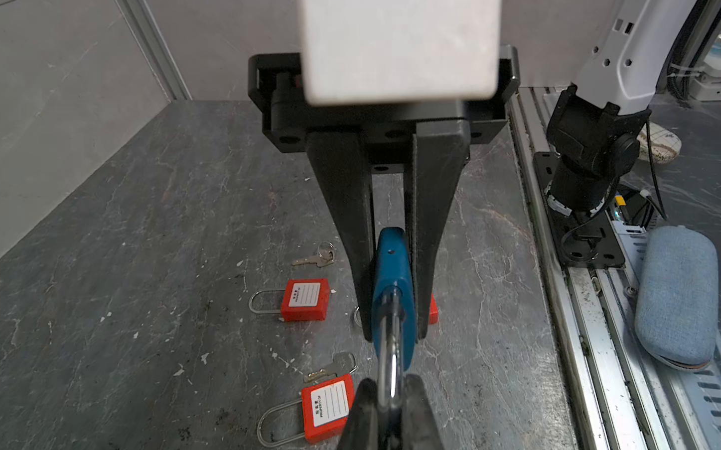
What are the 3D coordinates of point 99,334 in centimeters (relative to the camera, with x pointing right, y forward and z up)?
(-28.3, 40.0, -11.2)

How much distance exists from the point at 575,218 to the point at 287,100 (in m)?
0.412

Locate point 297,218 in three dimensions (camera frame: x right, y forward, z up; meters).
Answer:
(-0.086, 0.481, 0.009)

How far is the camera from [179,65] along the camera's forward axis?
76.7cm

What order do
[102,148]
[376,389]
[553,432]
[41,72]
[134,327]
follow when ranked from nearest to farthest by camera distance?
1. [376,389]
2. [553,432]
3. [134,327]
4. [41,72]
5. [102,148]

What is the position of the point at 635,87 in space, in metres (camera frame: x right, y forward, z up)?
(0.259, 0.288, 0.121)

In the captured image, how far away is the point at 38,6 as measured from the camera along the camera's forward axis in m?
0.542

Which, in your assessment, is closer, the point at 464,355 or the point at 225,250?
the point at 464,355

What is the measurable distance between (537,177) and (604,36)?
20.4 centimetres

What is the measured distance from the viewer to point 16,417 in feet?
1.161

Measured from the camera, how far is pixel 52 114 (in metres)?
0.570

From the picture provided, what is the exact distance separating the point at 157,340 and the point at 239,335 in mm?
90

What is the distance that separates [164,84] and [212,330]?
0.616m

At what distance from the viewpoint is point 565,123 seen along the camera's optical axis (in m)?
0.347

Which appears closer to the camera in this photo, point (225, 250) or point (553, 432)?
point (553, 432)

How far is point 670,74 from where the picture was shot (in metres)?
0.547

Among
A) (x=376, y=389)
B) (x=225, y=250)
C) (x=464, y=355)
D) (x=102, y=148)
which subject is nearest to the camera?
(x=376, y=389)

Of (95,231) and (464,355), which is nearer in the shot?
(464,355)

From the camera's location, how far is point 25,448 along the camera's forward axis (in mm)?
334

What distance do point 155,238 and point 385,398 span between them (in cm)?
50.0

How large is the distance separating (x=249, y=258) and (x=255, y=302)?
6.6 centimetres

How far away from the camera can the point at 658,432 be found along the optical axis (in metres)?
0.262

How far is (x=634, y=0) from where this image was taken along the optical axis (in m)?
0.261
